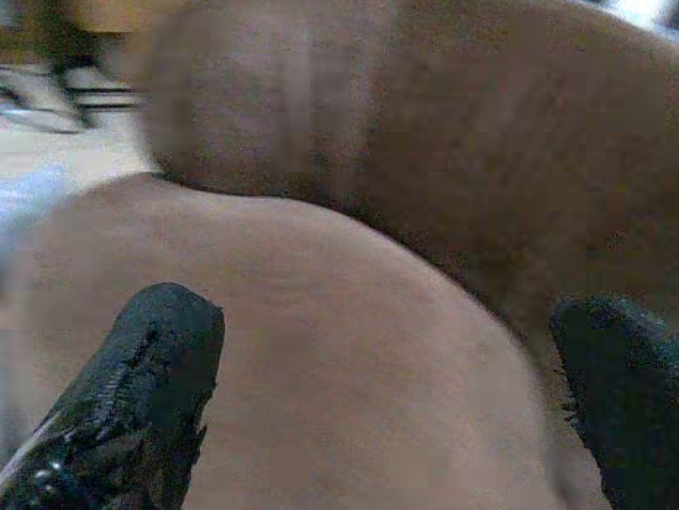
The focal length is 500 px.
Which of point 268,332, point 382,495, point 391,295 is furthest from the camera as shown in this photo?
point 391,295

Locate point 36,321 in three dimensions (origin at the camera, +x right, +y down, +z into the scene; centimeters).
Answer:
(-28.5, 6.3, 47.4)

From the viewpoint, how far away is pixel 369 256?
67.0 centimetres

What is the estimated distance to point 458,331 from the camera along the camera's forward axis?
593 millimetres

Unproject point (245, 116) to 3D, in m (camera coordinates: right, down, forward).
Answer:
(-0.129, -0.190, 0.695)

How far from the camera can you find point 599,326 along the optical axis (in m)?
0.084

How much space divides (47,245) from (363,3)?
0.511 m

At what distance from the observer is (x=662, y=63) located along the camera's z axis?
56.9 centimetres

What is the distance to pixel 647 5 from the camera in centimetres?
119.3

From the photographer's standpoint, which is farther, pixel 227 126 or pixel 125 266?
pixel 227 126

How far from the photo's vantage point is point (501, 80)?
64.1cm

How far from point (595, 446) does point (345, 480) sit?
1.113 ft

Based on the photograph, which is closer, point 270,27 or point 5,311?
point 5,311

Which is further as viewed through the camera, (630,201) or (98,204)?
(98,204)

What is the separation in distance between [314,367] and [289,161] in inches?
14.56

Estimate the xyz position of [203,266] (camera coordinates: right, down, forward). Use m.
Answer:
(-0.147, 0.012, 0.544)

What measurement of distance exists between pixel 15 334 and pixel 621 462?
1.734 feet

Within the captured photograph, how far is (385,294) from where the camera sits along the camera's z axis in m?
0.601

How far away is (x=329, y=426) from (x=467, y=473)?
0.129 metres

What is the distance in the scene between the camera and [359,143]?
0.724 metres

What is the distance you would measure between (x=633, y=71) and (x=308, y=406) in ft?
1.722

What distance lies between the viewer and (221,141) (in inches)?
27.44

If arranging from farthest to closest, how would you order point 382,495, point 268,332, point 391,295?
point 391,295 → point 268,332 → point 382,495
